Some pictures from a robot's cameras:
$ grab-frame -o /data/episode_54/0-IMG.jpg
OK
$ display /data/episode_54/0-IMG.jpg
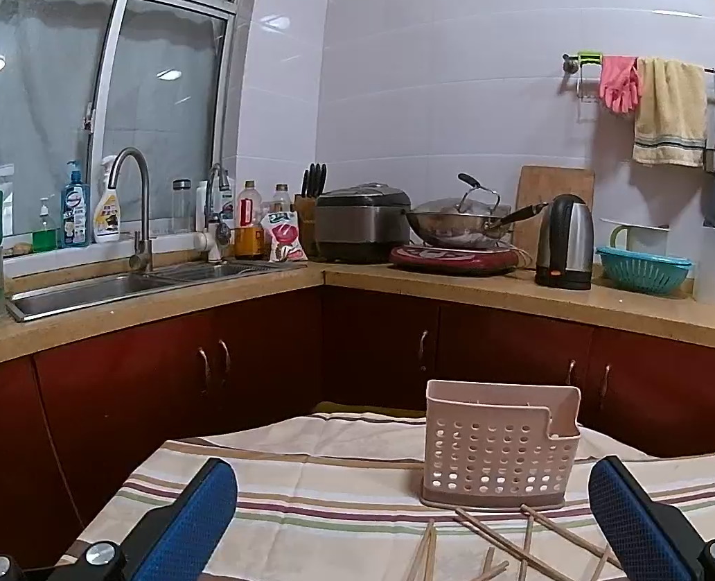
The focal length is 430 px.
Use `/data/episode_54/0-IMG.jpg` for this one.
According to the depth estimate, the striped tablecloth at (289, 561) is 371 millimeters from the camera.
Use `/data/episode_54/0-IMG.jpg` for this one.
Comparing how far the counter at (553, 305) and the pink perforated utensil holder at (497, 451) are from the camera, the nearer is the pink perforated utensil holder.
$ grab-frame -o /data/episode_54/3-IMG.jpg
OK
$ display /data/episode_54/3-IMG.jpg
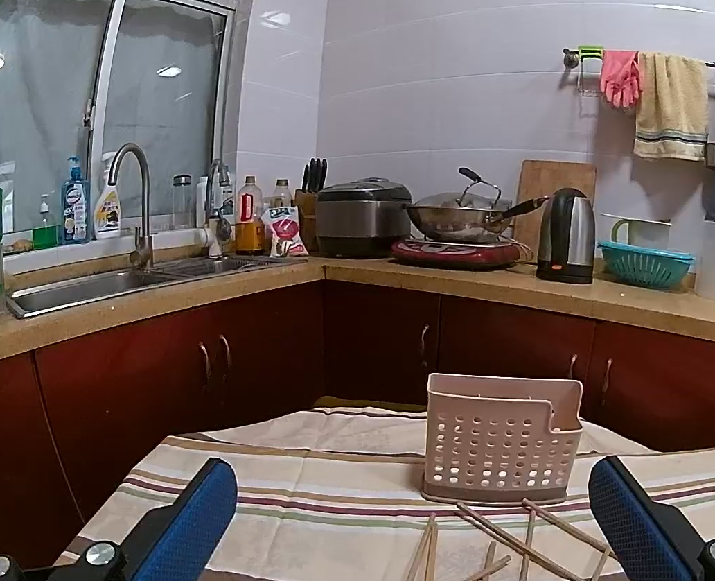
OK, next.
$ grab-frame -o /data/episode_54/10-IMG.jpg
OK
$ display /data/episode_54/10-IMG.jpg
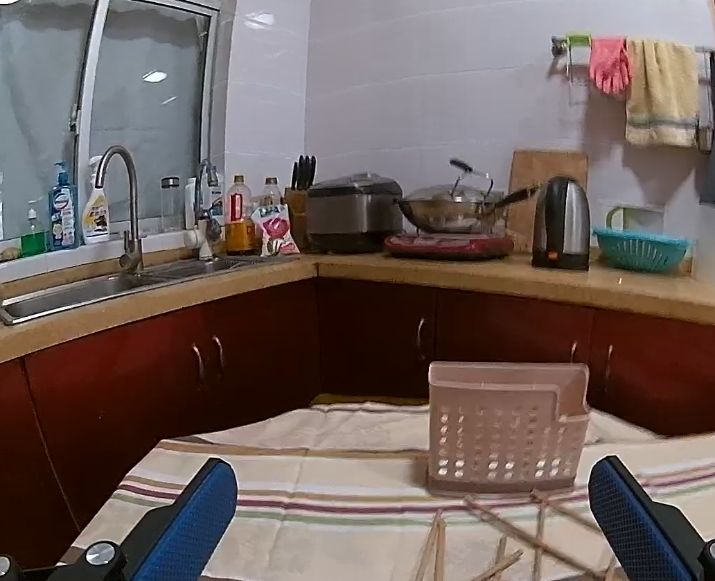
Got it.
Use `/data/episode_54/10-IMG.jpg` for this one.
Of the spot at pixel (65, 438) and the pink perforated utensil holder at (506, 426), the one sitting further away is the spot at pixel (65, 438).
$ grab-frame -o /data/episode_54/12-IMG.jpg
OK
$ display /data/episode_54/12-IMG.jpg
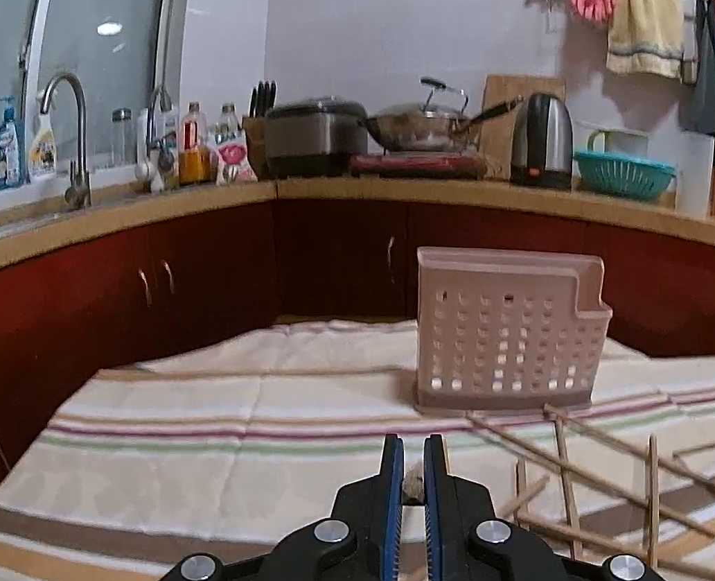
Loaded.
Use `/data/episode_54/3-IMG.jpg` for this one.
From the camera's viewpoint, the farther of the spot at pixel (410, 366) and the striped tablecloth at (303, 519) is the spot at pixel (410, 366).
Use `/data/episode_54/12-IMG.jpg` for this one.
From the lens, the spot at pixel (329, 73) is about 1521 millimeters away.
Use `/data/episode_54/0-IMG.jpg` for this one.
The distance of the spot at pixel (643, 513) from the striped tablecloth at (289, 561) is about 401 millimeters.
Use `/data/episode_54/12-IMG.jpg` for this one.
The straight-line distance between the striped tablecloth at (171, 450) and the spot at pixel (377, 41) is 1512 millimeters.
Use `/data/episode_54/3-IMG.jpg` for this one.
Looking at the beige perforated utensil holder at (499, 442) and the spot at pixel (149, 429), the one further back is the spot at pixel (149, 429).
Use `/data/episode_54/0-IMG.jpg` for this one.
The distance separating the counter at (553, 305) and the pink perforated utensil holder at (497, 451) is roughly 475 millimeters.
